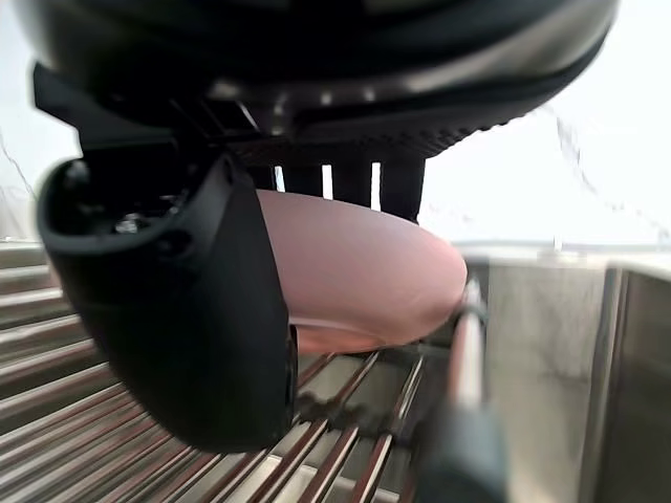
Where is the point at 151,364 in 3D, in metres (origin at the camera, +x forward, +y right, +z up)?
(0.049, -0.029, -0.017)

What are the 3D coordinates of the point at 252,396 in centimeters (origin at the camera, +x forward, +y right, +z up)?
(5.8, -1.6, -2.6)

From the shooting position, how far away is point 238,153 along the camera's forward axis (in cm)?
6.1

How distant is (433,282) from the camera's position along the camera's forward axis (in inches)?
3.43

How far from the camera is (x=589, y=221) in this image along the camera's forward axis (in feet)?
0.941

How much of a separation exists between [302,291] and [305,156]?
3.2 centimetres

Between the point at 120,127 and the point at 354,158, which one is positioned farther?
the point at 354,158

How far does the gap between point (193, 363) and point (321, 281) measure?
3.5 centimetres

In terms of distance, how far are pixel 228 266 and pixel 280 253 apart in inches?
1.08

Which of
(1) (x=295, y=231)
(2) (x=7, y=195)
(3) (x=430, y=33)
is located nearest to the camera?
(3) (x=430, y=33)

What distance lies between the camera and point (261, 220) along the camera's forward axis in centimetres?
5.8

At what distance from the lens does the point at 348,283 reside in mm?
80

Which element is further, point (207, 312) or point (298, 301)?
point (298, 301)

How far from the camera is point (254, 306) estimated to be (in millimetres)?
55

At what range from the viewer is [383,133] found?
6.2 centimetres

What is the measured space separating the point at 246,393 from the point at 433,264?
0.057m

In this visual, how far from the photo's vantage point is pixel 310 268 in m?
0.078

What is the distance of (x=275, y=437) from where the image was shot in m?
0.066

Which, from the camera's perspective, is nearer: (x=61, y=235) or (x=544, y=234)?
(x=61, y=235)

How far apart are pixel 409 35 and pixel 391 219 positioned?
0.157ft

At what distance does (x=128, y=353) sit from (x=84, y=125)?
0.035m

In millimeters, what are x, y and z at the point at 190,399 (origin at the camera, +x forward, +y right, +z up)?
(54, -26, -25)

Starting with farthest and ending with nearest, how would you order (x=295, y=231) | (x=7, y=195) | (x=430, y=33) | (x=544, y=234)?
(x=7, y=195) > (x=544, y=234) > (x=295, y=231) > (x=430, y=33)
